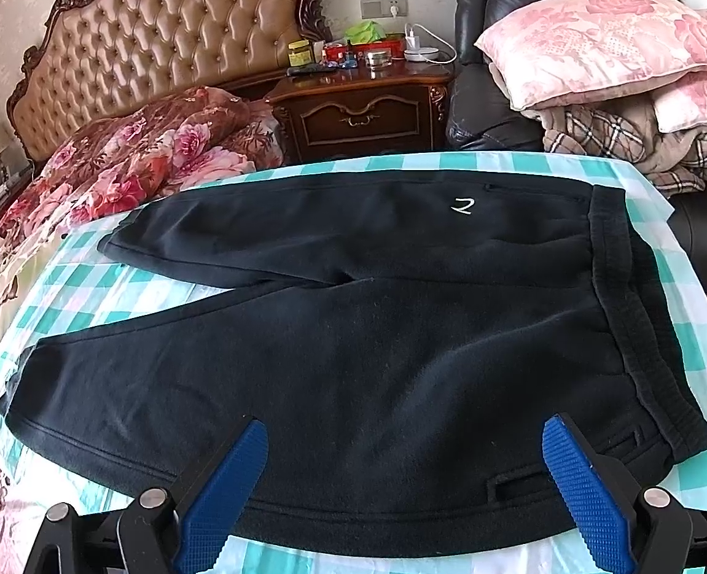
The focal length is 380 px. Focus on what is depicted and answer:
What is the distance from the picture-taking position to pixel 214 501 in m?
0.08

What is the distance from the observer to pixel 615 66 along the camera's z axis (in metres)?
0.51

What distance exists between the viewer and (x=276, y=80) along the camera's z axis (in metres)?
1.41

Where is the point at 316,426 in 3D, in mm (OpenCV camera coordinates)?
(-33, 114, 298)

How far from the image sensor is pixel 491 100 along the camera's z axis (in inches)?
29.75

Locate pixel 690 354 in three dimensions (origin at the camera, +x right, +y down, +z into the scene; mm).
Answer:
(324, 59, 255)

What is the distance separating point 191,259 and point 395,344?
0.32m

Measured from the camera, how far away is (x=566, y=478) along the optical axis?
0.08 metres

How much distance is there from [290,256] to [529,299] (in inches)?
9.98

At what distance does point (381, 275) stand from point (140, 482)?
32.1 centimetres

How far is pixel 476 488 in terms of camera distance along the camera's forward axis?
0.23 metres

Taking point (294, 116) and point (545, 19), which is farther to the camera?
point (294, 116)

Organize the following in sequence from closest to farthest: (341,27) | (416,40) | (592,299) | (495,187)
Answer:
(592,299) → (495,187) → (416,40) → (341,27)

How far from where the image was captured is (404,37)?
117.5cm

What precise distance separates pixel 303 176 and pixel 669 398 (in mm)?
571

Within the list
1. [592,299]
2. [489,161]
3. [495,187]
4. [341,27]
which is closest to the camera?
[592,299]

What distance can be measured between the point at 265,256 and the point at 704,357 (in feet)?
1.62

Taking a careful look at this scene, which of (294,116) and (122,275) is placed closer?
(122,275)

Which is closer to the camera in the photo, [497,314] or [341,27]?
[497,314]

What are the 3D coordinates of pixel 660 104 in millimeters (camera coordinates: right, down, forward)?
(639, -429, 549)

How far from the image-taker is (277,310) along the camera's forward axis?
0.39 m

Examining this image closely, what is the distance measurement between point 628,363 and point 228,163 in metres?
1.12

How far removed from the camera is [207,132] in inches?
44.83
